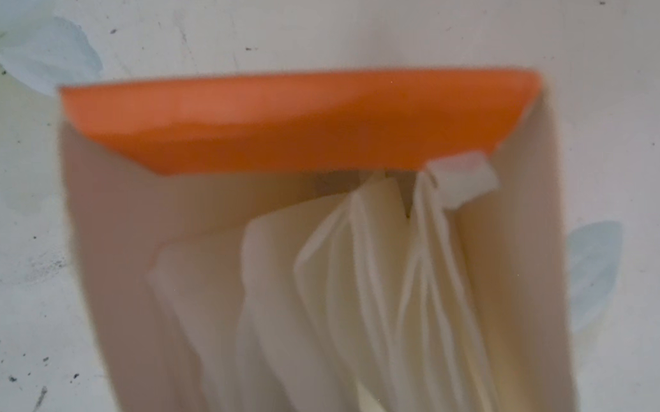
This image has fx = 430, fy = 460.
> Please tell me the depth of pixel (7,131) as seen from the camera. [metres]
roughly 0.194 metres
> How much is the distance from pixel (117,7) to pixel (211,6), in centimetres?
roughly 4.0 centimetres
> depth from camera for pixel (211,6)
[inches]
roughly 7.2 inches
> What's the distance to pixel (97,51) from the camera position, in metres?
roughly 0.189 metres
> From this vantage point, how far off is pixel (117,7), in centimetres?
roughly 18.8 centimetres
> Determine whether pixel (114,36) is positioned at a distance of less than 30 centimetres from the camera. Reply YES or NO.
YES
